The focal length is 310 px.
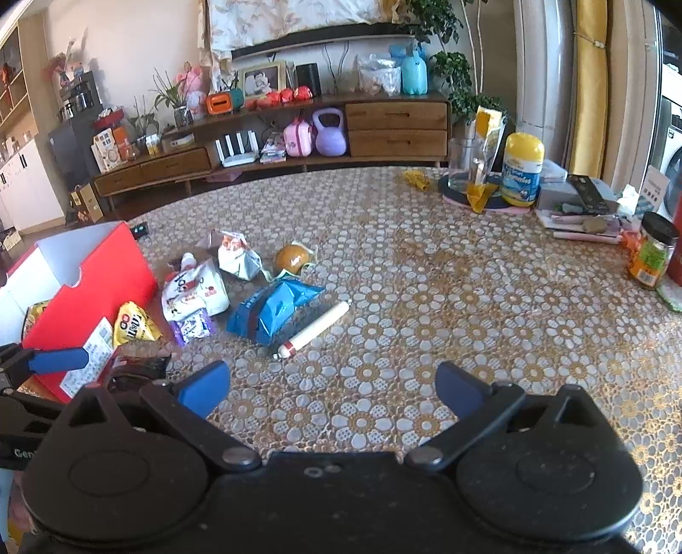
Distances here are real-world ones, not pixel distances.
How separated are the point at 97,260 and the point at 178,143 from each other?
1.805 m

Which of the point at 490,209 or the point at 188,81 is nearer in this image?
the point at 490,209

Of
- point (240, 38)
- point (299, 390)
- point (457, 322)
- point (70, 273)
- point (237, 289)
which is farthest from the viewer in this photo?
point (240, 38)

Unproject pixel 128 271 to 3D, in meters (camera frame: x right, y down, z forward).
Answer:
(-0.246, -0.022, 0.324)

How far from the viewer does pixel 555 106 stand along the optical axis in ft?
3.420

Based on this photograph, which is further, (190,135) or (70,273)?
(190,135)

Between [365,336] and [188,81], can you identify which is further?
[188,81]

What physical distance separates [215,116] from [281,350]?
1850mm

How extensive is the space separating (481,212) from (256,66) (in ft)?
6.013

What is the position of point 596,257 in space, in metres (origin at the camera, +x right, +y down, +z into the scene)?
(0.356, -0.044, 0.321)

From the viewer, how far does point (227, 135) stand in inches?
67.64

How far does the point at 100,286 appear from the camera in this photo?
28.4cm

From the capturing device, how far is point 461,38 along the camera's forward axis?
1134mm

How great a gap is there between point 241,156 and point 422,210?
165.2 centimetres

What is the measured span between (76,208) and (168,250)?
2.464 metres

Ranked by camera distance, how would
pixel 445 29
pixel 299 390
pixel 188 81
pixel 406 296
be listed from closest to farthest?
pixel 299 390 → pixel 406 296 → pixel 445 29 → pixel 188 81

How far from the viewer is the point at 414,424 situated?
0.216m

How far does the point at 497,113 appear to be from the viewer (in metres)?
0.348

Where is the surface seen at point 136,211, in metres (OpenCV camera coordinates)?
(-1.420, -0.565, 1.924)

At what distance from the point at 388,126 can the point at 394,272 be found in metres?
1.337

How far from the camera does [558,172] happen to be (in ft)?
1.276

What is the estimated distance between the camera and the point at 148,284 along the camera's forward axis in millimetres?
360

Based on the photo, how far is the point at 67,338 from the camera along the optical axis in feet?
0.767
